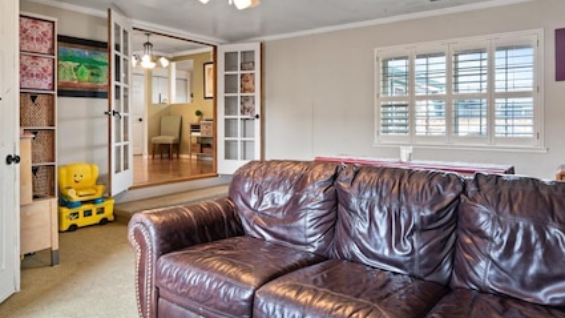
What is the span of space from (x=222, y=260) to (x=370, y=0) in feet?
11.2

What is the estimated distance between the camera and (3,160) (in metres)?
2.67

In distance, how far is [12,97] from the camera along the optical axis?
8.98ft

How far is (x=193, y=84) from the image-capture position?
8895 mm

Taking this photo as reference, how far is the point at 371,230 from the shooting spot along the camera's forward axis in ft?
6.67

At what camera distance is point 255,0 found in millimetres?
3116

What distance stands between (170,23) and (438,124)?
3780mm

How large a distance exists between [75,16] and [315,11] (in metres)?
2.85

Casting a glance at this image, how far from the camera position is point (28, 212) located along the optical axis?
3189 millimetres

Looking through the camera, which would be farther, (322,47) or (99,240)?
(322,47)

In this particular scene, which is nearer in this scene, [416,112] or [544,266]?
[544,266]

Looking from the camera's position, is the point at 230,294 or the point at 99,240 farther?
the point at 99,240

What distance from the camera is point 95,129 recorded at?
4.93 metres

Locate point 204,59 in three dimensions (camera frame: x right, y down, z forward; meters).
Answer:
(-1.66, -2.16, 8.37)

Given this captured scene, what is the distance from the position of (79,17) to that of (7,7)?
224 cm

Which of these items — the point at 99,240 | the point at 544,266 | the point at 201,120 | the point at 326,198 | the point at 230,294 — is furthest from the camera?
the point at 201,120

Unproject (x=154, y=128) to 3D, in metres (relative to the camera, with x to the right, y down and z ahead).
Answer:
(-3.05, -0.76, 9.56)

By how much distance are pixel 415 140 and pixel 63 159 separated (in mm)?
4243

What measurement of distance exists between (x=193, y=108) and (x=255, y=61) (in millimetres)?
3285

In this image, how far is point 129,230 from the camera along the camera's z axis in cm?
231

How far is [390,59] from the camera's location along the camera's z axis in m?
4.96

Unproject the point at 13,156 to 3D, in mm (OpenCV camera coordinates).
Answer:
(-1813, -26, 2764)

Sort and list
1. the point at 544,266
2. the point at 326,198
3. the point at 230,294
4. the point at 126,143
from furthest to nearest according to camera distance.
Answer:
the point at 126,143 > the point at 326,198 > the point at 230,294 > the point at 544,266
